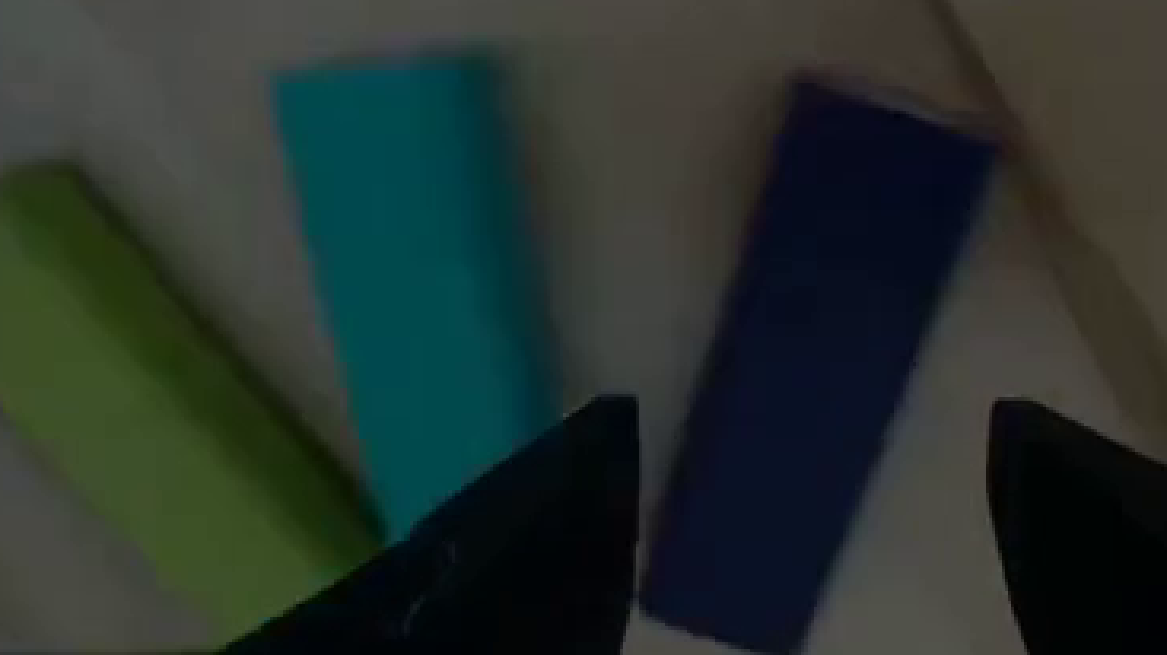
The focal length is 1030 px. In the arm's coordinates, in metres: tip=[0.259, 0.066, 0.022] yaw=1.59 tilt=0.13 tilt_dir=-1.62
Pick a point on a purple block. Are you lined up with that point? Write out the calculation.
Purple block: pixel (809, 351)
Spot straight below the gripper: (826, 369)
Gap right in the picture ≈ -0.002 m
Gap up in the picture ≈ 0.002 m
Picture right, in the arm's axes = (cos(yaw), sin(yaw)) = (cos(1.59), sin(1.59)) = (-0.019, 1.000)
Picture up, in the arm's axes = (-sin(yaw), cos(yaw)) = (-1.000, -0.019)
Move = gap right × picture right + gap up × picture up = -0.002 × (-0.019, 1.000) + 0.002 × (-1.000, -0.019) = (-0.002, -0.002) m
Target = tip + move = (0.259, 0.066) + (-0.002, -0.002) = (0.257, 0.064) m
Distance to move = √((-0.002)² + (-0.002)²) = 0.003 m
Lined up (within 0.02 m)? 0.003 < 0.02, so yes
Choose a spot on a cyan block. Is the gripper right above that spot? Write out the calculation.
Cyan block: pixel (414, 281)
Spot straight below the gripper: (826, 369)
Gap right in the picture ≈ -0.050 m
Gap up in the picture ≈ 0.008 m
Picture right, in the arm's axes = (cos(yaw), sin(yaw)) = (cos(1.59), sin(1.59)) = (-0.019, 1.000)
Picture up, in the arm's axes = (-sin(yaw), cos(yaw)) = (-1.000, -0.019)
Move = gap right × picture right + gap up × picture up = -0.050 × (-0.019, 1.000) + 0.008 × (-1.000, -0.019) = (-0.007, -0.050) m
Target = tip + move = (0.259, 0.066) + (-0.007, -0.050) = (0.252, 0.016) m
Distance to move = √((-0.007)² + (-0.050)²) = 0.050 m
Lined up (within 0.02 m)? 0.050 ≥ 0.02, so no
